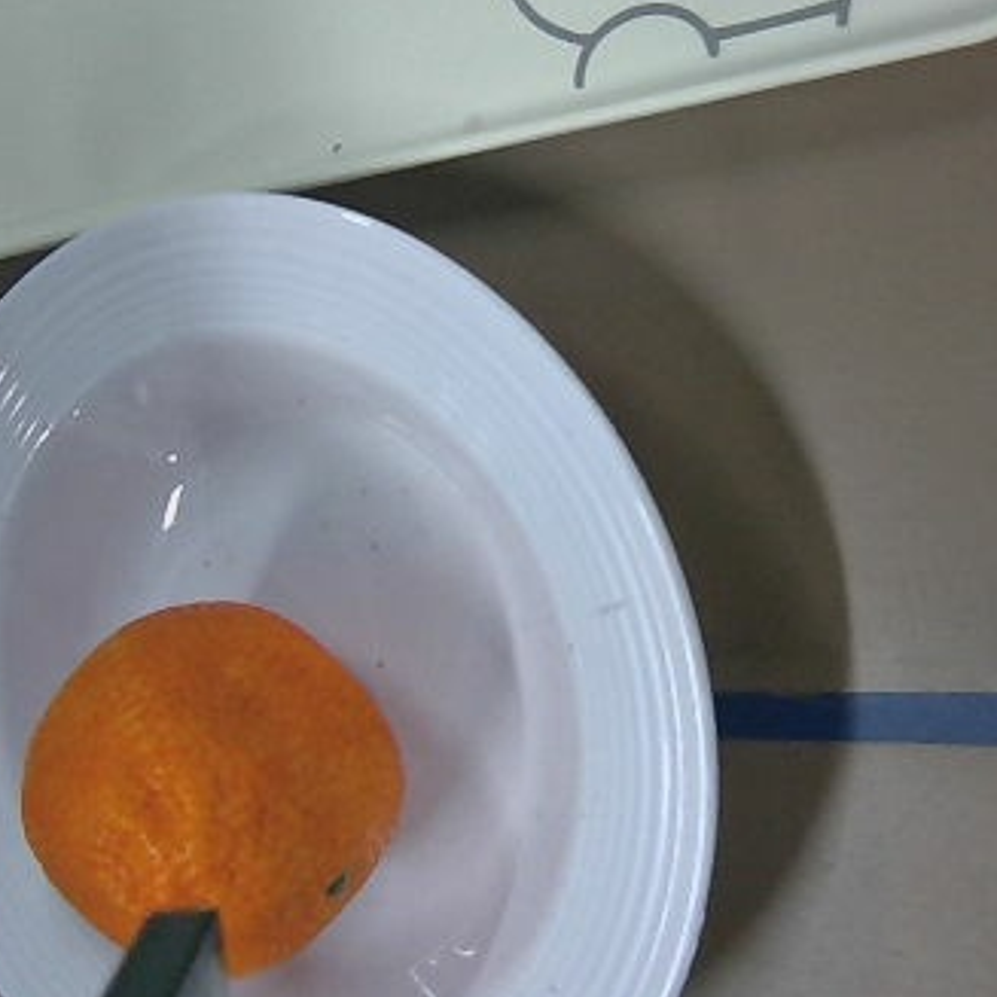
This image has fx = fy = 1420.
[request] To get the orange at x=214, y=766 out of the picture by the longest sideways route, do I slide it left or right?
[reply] right
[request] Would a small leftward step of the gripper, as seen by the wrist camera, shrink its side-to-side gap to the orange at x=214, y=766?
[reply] yes
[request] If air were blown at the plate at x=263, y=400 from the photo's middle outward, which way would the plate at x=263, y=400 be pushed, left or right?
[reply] left
